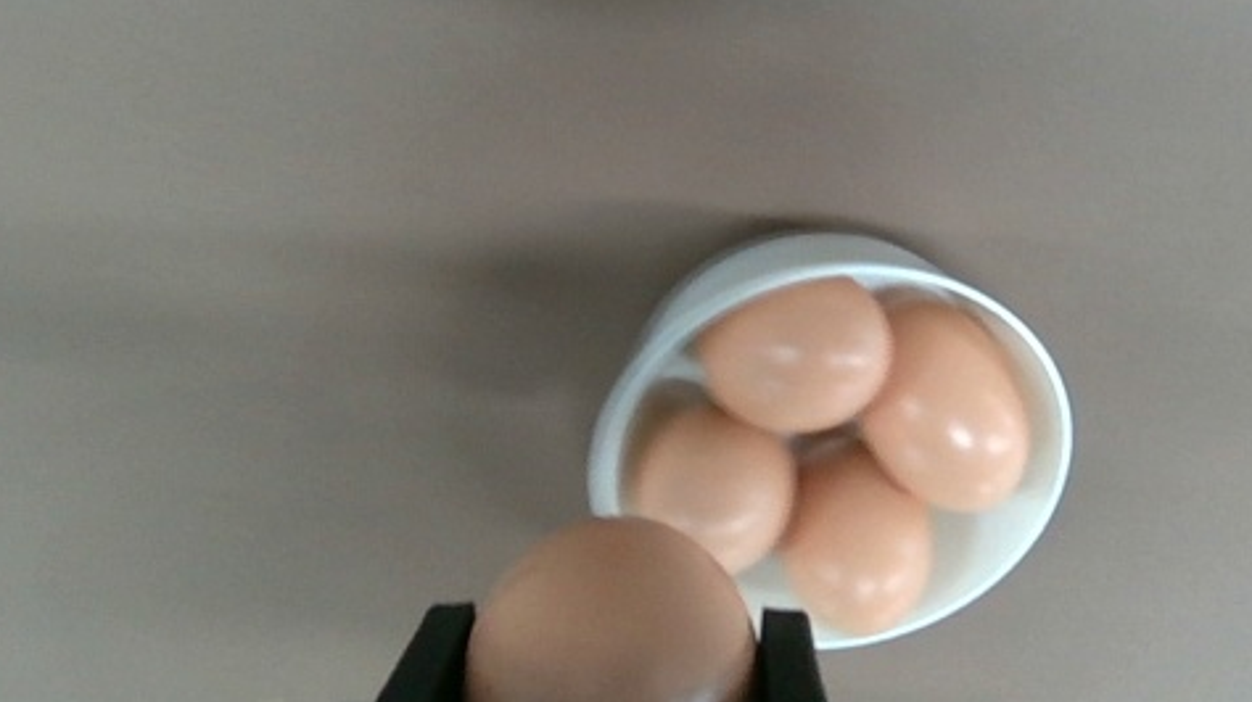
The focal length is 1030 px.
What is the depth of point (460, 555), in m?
0.321
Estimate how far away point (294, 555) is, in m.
0.316
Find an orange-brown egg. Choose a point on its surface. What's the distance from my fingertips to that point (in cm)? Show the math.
Where the fingertips would meet: at (623, 666), depth ≈ 16.4 cm
Orange-brown egg: at (614, 674), depth ≈ 13.2 cm
Ahead = object depth - fingertip depth = 13.2 - 16.4 = -3.2 cm
Right of the fingertips ≈ 0.1 cm
Down from the fingertips ≈ -1.1 cm
Straight-line distance = √(ahead² + right² + down²) = √((-3.2)² + 0.1² + (-1.1)²) = 3.4 cm
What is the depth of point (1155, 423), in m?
0.316
